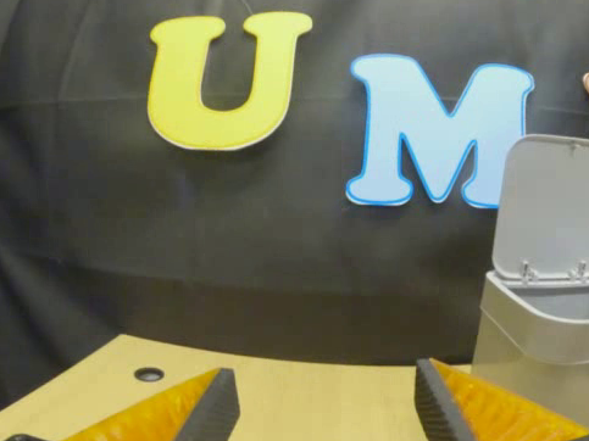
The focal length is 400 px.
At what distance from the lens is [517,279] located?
0.47m

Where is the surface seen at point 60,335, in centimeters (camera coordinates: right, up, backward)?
(-58.7, -33.3, -81.1)

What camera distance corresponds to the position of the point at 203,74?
72.3 centimetres

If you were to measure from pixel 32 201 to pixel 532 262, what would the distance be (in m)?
0.99

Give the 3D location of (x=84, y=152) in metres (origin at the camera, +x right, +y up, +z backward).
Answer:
(-0.456, 0.157, -0.744)

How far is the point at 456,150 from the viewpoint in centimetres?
71.9

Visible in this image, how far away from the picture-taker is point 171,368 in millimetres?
703

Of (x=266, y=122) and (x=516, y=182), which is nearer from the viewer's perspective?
(x=516, y=182)

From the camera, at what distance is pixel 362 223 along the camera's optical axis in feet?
2.52

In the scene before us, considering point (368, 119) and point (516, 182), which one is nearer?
point (516, 182)

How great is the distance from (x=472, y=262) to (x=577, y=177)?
0.35m

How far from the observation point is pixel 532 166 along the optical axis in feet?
1.45

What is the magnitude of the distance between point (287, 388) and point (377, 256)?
0.35 metres

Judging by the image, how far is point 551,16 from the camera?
0.68 m

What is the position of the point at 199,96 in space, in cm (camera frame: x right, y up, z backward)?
(-19.0, 27.2, -71.2)

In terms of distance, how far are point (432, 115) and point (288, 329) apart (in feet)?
1.92

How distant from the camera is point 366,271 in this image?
77.9 cm

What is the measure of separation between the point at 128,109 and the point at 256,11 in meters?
0.36

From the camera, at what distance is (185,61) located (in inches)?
27.67

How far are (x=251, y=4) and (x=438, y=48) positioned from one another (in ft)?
1.37
